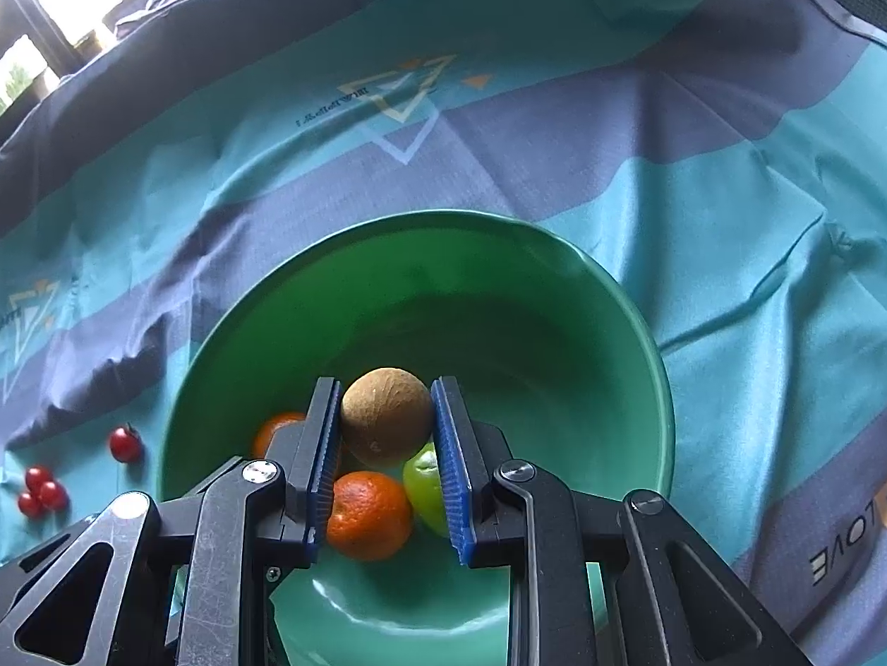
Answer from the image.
[request] What's the minimum gripper opening that fits around the small brownish fruit at (387, 406), in cm? Number only.
[reply] 2.5
[request] Quick one: depth of the green bowl at (489, 301), in cm? Number only.
[reply] 21.4
[request] From this vantage point, how far off is the small brownish fruit at (387, 406), in cm? Number only.
[reply] 10.4
